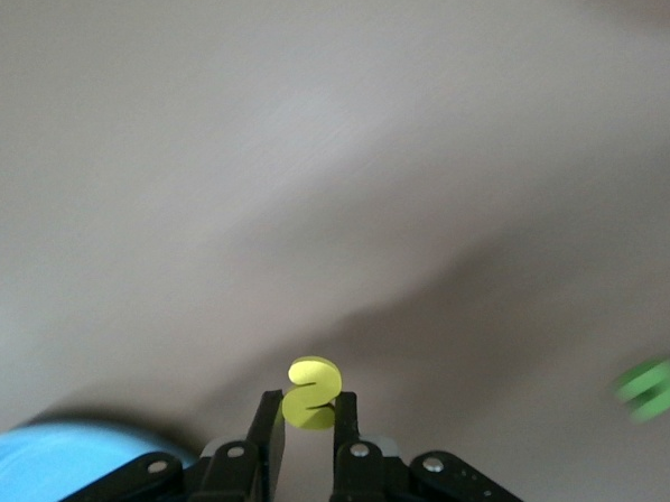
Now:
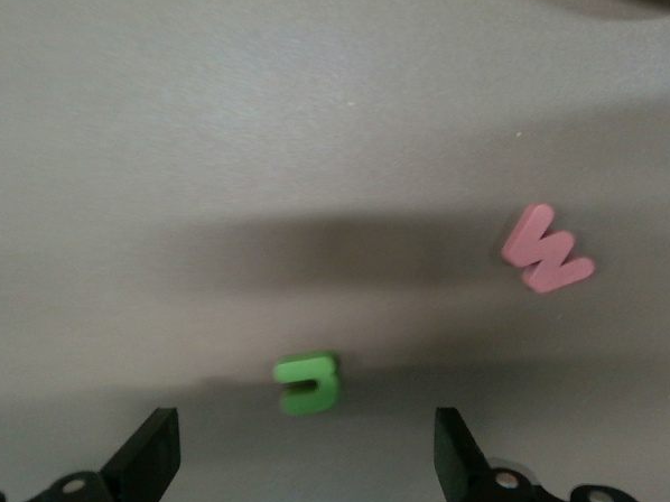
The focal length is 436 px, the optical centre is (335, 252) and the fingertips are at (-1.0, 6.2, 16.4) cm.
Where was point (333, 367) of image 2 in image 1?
out of view
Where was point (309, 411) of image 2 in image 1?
[659, 412]
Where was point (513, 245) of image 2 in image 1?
out of view
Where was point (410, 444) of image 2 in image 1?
out of view
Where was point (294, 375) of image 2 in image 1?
[642, 388]
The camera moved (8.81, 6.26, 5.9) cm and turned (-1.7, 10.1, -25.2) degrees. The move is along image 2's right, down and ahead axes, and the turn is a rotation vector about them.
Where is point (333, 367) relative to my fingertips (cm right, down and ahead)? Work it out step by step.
In image 1: out of view, so can't triangulate
Estimated depth ≈ 17.4 cm
Right of the camera = (x − centre x) × depth ÷ focal length = (333 − 335) × 17.4 ÷ 436 = -0.1 cm
Down from the camera = (y − centre y) × depth ÷ focal length = (367 − 252) × 17.4 ÷ 436 = 4.6 cm
Offset = (right, down, depth) − fingertips = (-0.1, 4.6, 17.4) − (-1.0, 6.2, 16.4) = (0.9, -1.6, 1.0) cm
Between the fingers? maybe
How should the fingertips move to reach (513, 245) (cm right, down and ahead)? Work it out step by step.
In image 1: out of view, so can't triangulate
Estimated depth ≈ 16.6 cm
Right of the camera = (x − centre x) × depth ÷ focal length = (513 − 335) × 16.6 ÷ 436 = 6.8 cm
Down from the camera = (y − centre y) × depth ÷ focal length = (245 − 252) × 16.6 ÷ 436 = -0.3 cm
Offset = (right, down, depth) − fingertips = (6.8, -0.3, 16.6) − (-1.0, 6.2, 16.4) = (7.8, -6.5, 0.2) cm
Between the fingers? no
